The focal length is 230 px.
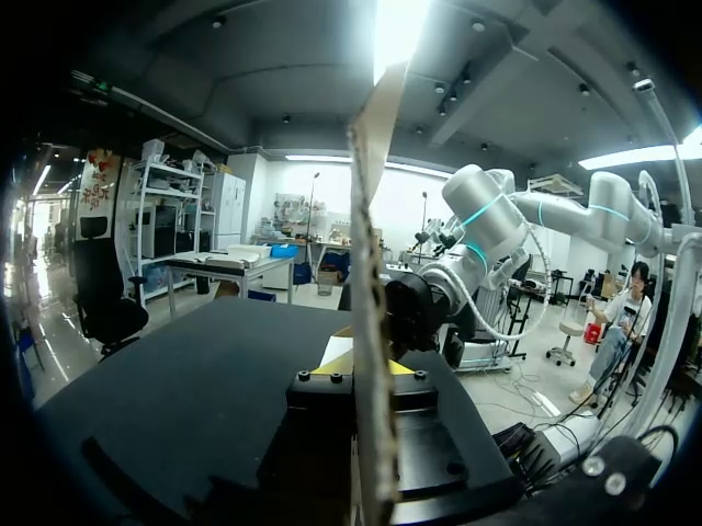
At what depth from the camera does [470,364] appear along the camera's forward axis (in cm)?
155.1

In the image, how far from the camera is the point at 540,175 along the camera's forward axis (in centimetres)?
384.4

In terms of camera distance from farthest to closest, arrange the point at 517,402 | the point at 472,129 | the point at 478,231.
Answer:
the point at 472,129
the point at 517,402
the point at 478,231

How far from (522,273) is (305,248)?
4021 millimetres

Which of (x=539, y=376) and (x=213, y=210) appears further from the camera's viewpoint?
(x=213, y=210)

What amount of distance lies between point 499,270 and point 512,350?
34.81 inches

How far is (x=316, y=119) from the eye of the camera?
3.920m

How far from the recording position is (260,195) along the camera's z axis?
4443 mm

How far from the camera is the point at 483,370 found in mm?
1621

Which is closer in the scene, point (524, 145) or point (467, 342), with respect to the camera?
point (467, 342)

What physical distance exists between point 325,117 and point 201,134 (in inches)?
95.24

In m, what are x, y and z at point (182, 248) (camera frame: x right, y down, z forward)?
(-2.536, -0.326, 2.548)

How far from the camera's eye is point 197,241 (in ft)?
9.219

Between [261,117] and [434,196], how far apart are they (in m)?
4.105

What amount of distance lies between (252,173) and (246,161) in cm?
34.6

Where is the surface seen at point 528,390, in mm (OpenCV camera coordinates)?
(1320, 949, 1290)

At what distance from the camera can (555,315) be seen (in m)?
3.249

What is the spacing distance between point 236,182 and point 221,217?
775 millimetres

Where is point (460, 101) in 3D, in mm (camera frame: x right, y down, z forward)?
(1337, -2305, 2290)

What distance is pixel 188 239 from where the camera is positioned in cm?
264.1

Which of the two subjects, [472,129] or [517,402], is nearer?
[517,402]

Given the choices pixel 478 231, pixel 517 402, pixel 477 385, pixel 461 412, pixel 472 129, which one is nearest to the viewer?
pixel 461 412

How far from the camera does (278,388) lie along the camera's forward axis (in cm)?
33.1
